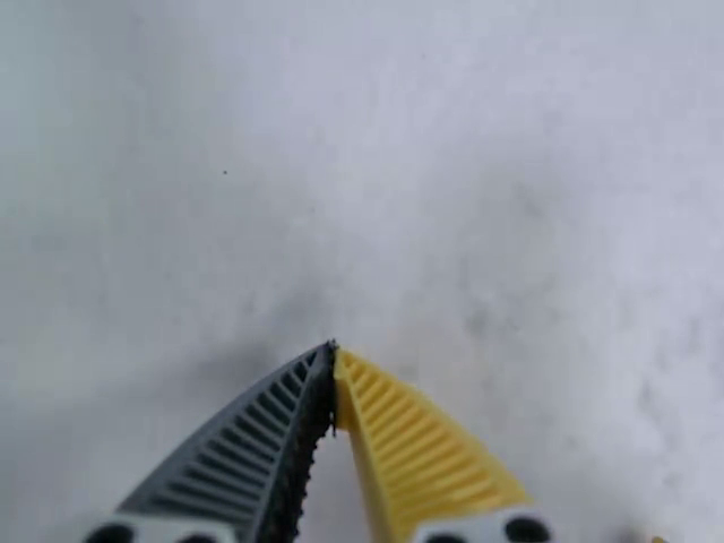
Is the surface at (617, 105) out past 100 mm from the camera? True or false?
true
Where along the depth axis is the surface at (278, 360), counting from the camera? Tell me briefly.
Approximately 134 mm.
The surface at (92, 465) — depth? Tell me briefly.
130 mm or so.
